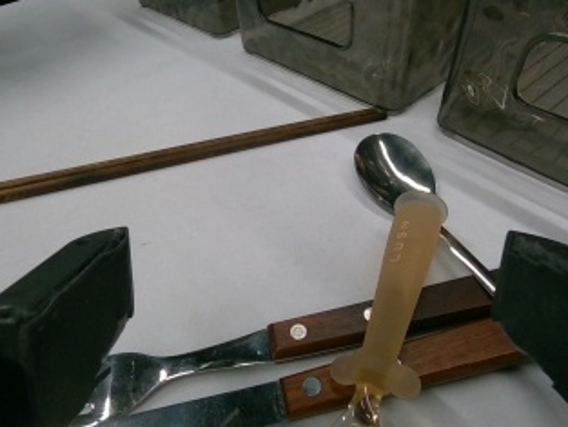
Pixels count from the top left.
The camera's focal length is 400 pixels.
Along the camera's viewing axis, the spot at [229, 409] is 12.2 cm out.
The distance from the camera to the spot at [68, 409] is 6.9 cm.
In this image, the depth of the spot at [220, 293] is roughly 15.8 cm.
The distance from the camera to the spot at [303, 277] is 15.9 cm.
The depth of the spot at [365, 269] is 15.9 cm.
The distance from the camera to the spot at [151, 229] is 18.5 cm.
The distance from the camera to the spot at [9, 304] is 6.0 cm.
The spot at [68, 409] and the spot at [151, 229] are 12.2 cm apart.
